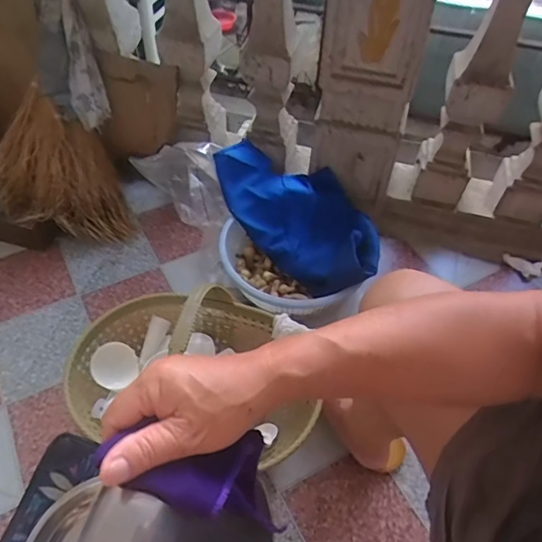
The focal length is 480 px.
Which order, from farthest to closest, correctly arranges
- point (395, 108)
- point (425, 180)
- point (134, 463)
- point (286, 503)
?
point (425, 180), point (395, 108), point (286, 503), point (134, 463)

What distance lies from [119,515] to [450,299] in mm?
302

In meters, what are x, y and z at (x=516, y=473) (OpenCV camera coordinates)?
(0.217, 0.180, 0.429)

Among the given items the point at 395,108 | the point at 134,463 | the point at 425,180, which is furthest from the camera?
the point at 425,180

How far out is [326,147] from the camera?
1079 mm

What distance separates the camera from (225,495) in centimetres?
32.8

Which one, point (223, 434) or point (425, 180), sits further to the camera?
point (425, 180)

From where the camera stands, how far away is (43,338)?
3.241ft

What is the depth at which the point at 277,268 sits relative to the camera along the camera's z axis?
1.083m

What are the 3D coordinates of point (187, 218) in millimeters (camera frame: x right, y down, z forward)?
(-202, -127, 1168)

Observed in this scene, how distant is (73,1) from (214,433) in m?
1.091

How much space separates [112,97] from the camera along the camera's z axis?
1.182 metres

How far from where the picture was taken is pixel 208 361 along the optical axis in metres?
0.353

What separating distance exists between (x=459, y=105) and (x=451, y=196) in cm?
21.4

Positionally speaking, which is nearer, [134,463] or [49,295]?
[134,463]

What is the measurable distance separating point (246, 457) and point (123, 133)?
42.01 inches

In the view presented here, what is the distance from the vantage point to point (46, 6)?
3.355 feet

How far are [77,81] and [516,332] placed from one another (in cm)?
103.3

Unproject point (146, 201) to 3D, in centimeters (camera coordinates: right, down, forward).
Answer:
(-33.6, -18.8, 130.7)

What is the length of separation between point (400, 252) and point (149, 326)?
0.584 meters

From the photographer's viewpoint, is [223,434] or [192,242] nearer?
[223,434]

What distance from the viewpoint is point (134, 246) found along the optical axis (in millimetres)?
1161

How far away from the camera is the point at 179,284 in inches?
43.21
